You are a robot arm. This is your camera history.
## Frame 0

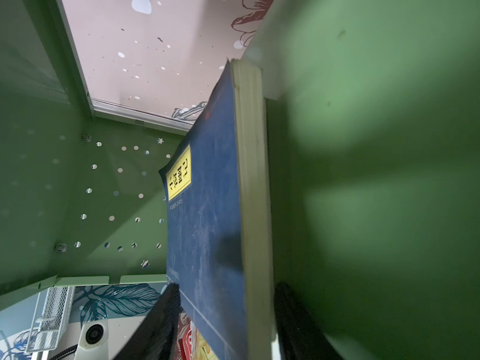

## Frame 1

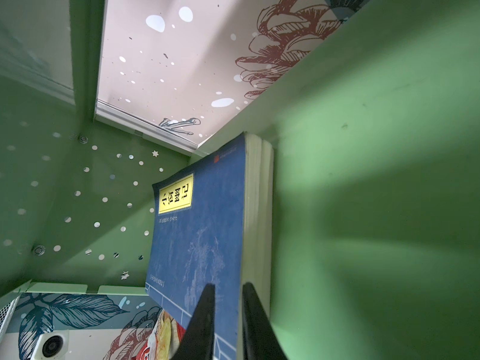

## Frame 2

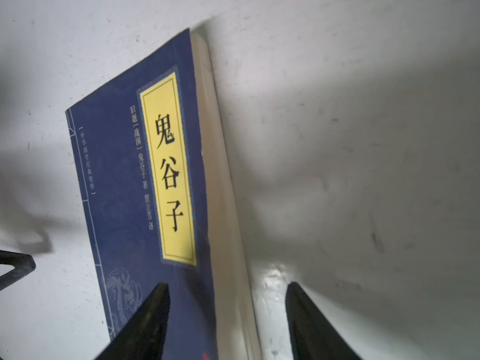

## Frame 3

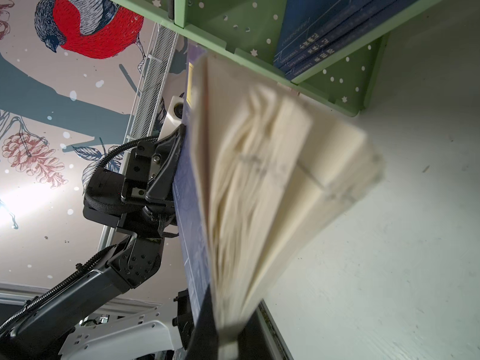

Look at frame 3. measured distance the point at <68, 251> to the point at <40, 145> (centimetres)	30
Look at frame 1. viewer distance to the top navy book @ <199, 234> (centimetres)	16
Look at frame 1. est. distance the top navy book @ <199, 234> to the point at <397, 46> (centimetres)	16
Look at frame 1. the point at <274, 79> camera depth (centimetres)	41
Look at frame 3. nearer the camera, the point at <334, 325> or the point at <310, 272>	point at <334, 325>
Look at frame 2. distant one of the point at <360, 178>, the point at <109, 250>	point at <109, 250>
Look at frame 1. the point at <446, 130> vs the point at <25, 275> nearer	point at <446, 130>
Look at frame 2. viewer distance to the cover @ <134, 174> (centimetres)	12
